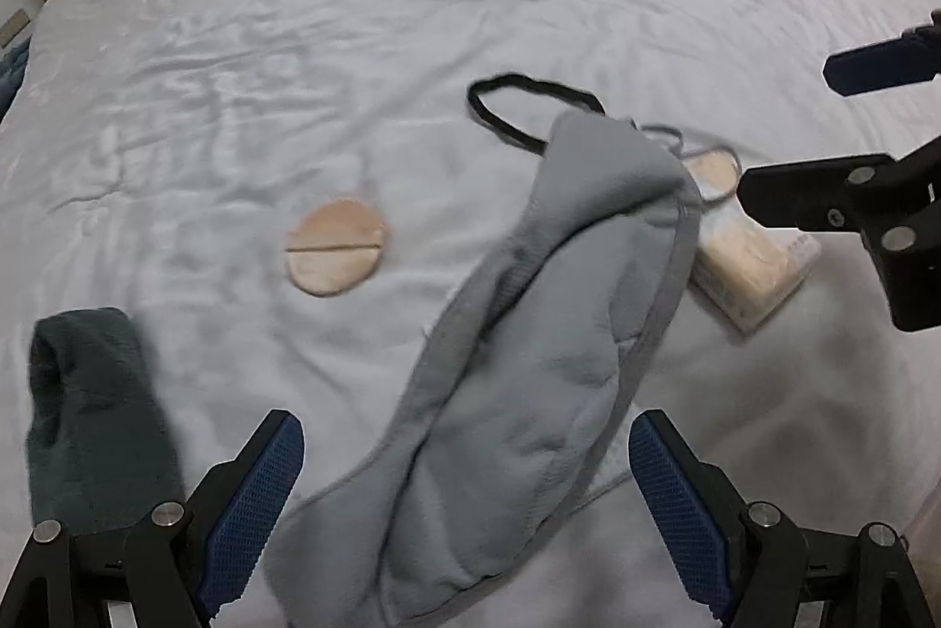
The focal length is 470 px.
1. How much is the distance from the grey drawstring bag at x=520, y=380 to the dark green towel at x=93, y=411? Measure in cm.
About 19.9 centimeters.
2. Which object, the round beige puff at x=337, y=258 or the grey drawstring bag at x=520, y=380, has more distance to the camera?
The round beige puff.
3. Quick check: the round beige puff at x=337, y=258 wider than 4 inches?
No.
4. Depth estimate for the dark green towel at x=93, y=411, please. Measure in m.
About 0.170 meters.
